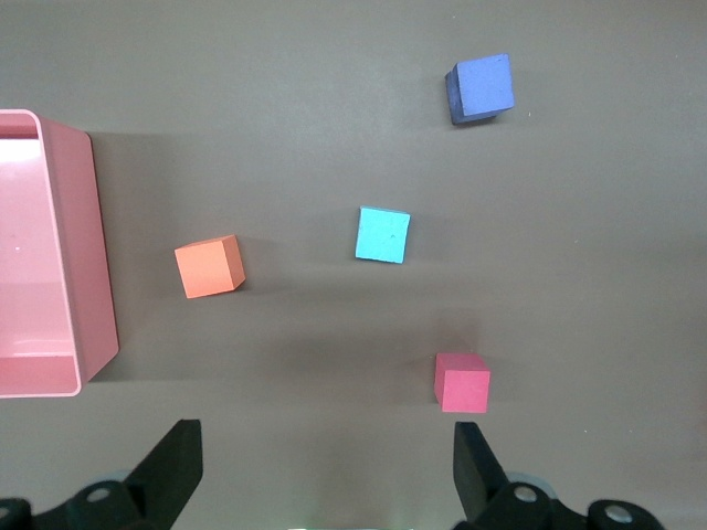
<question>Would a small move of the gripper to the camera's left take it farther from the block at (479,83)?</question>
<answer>yes</answer>
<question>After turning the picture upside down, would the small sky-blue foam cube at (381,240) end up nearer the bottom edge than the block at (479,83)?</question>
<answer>no</answer>
